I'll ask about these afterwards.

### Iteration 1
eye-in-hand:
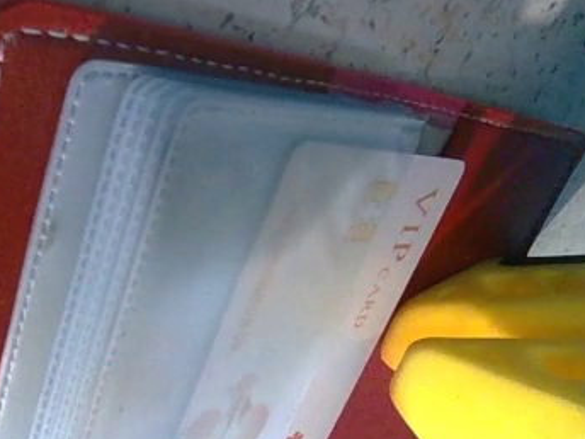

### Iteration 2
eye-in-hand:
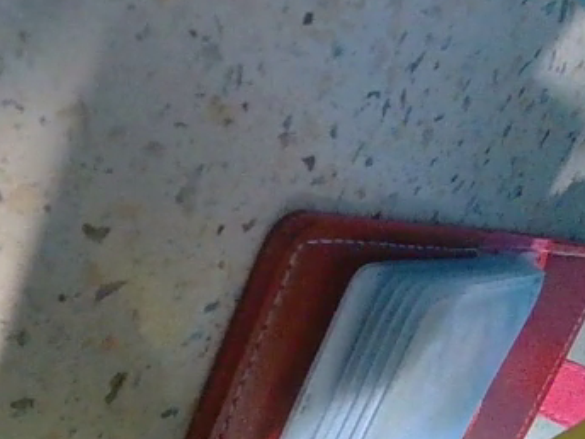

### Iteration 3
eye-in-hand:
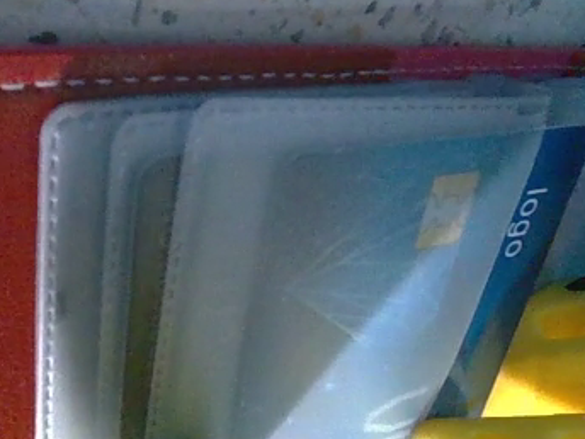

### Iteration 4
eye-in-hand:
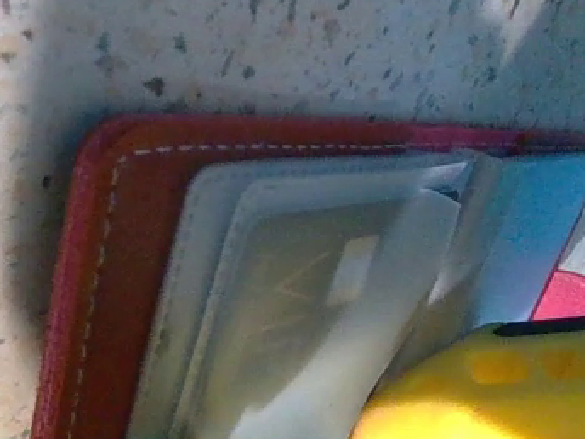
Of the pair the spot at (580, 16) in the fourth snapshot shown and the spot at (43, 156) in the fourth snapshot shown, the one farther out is the spot at (580, 16) in the fourth snapshot shown.
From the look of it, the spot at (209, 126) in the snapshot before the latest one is 7.2cm from the camera.
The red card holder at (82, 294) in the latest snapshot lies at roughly 6.5cm from the camera.
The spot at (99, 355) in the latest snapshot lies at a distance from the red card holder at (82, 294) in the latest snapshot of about 0.9cm.
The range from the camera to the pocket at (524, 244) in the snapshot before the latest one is 12.9cm.
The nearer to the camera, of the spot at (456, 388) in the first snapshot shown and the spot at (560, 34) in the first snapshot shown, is the spot at (456, 388) in the first snapshot shown.
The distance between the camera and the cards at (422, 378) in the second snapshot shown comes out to 11.7cm.
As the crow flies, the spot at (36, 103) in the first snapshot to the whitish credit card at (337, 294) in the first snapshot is 6.9cm.
